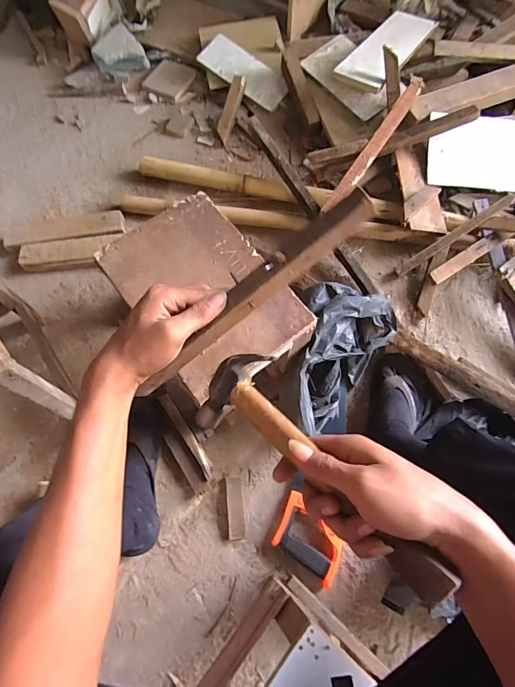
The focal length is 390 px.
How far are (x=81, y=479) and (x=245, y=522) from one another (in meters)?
0.50

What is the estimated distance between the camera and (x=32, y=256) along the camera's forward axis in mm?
860

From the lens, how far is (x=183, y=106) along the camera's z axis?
1085mm

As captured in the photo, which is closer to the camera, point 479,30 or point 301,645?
point 301,645

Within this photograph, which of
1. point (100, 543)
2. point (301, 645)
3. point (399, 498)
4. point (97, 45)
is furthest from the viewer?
point (97, 45)

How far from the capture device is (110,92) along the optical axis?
1097mm

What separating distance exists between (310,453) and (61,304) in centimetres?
74.5

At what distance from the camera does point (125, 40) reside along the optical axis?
1.09 metres

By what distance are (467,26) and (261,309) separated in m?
1.18

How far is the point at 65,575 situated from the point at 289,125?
3.558 ft

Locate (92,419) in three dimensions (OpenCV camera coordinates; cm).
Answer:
(-13.4, 6.2, 31.6)

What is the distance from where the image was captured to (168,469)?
723 millimetres

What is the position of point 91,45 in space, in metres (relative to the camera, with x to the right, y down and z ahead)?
(-0.477, -0.855, 1.114)

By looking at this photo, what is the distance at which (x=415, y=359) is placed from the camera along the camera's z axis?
0.80 meters

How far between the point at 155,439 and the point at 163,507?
0.406 feet

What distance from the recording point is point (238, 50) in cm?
105.1

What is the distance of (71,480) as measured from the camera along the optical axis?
0.30m

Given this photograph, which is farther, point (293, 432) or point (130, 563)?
point (130, 563)

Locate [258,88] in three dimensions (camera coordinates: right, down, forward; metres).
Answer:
(0.002, -0.684, 1.041)

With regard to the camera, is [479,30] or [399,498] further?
[479,30]

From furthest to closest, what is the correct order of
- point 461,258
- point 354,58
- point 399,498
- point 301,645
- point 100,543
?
point 354,58 → point 461,258 → point 301,645 → point 100,543 → point 399,498

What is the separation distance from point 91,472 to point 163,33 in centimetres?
132.6

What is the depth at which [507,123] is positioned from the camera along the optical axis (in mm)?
885
